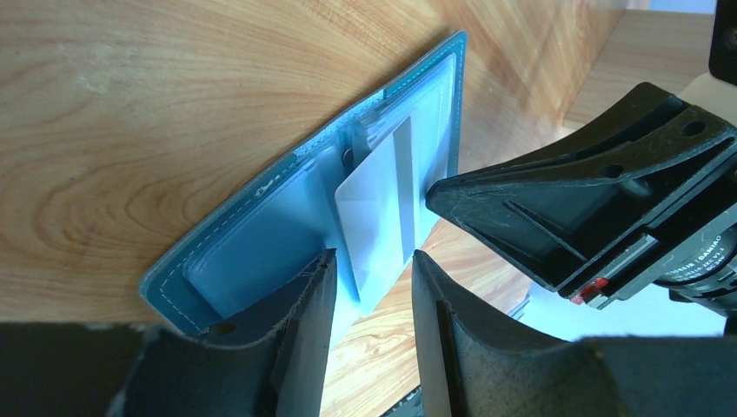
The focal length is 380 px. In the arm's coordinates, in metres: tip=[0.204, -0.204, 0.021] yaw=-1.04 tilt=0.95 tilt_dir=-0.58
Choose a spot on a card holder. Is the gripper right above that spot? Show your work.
Card holder: at (336, 197)
Going straight down, the gripper lands at: (358, 249)
Error right in the picture ≈ -0.013 m
Error up in the picture ≈ 0.030 m
Picture right, in the arm's axes = (cos(yaw), sin(yaw)) = (cos(-1.04), sin(-1.04)) = (0.506, -0.862)
Picture up, in the arm's axes = (-sin(yaw), cos(yaw)) = (0.862, 0.506)
Move = error right × picture right + error up × picture up = -0.013 × (0.506, -0.862) + 0.030 × (0.862, 0.506) = (0.019, 0.026) m
New position = tip + move = (0.204, -0.204) + (0.019, 0.026) = (0.223, -0.178) m
Length of the move = √(0.019² + 0.026²) = 0.032 m
Lined up (within 0.02 m)? 0.032 ≥ 0.02, so no
